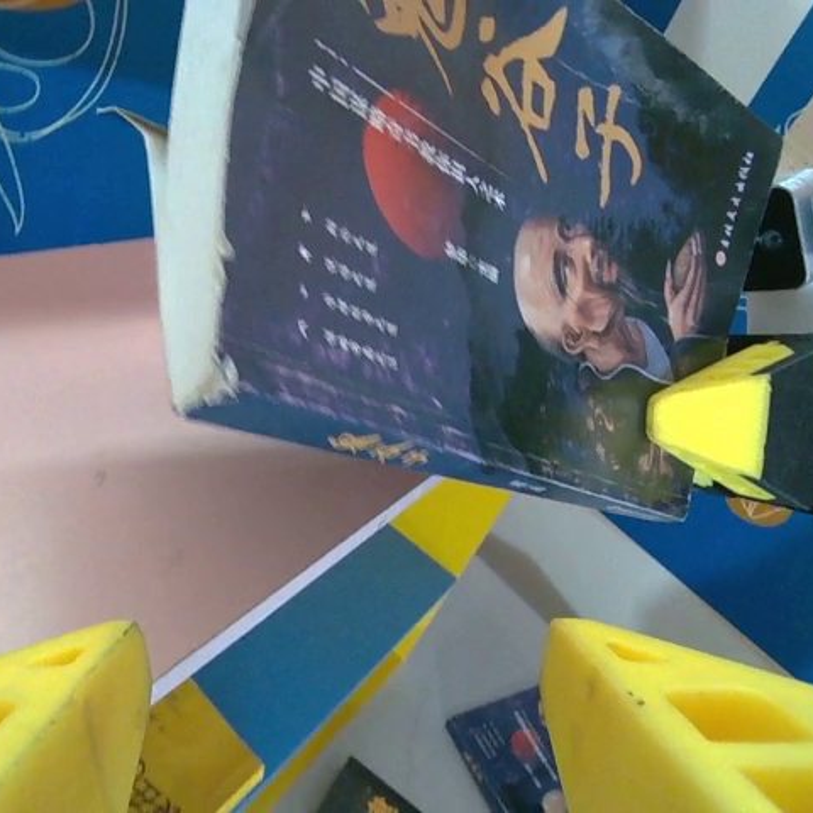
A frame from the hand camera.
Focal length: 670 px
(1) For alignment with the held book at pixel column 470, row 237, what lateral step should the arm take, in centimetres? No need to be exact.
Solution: Right: 3 cm
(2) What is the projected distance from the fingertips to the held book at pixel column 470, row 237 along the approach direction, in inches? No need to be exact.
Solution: 4 in
